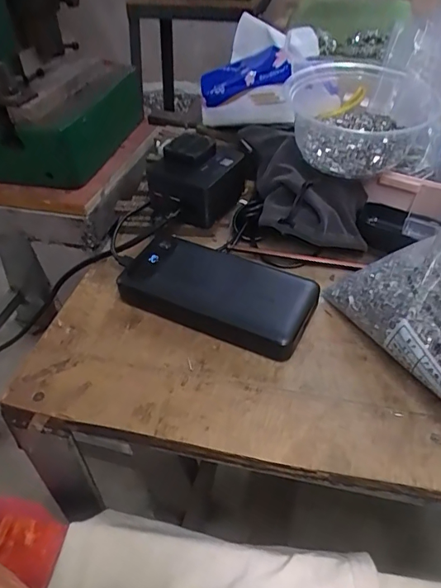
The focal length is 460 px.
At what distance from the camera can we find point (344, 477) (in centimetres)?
28.3

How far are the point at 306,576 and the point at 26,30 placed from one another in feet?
2.16

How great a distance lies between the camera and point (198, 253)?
401 millimetres

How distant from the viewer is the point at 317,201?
42.2 centimetres

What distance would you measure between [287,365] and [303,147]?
0.735 ft

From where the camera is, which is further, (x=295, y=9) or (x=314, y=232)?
(x=295, y=9)

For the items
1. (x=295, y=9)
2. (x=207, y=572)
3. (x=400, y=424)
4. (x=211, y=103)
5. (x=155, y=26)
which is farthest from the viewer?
(x=155, y=26)

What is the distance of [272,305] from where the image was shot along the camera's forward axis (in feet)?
1.17

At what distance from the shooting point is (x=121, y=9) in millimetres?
2092

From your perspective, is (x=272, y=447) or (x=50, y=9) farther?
(x=50, y=9)

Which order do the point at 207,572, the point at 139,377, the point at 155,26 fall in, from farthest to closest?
the point at 155,26 → the point at 139,377 → the point at 207,572

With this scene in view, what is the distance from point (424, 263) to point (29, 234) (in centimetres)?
51.7

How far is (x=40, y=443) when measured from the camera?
0.35 metres

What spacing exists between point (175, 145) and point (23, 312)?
3.714 ft

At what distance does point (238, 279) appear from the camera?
1.242 feet

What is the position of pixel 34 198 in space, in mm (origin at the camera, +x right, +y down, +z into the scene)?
(-238, -122, 591)

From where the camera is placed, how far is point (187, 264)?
0.39m

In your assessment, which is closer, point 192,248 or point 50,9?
point 192,248

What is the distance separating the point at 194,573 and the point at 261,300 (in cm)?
18.9

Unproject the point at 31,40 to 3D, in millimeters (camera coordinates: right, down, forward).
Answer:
(-239, -321, 585)

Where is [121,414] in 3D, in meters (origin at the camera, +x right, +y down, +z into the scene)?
(-0.068, 0.083, 0.319)

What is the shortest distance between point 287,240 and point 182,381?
168 mm

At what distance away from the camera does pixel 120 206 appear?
1.590ft
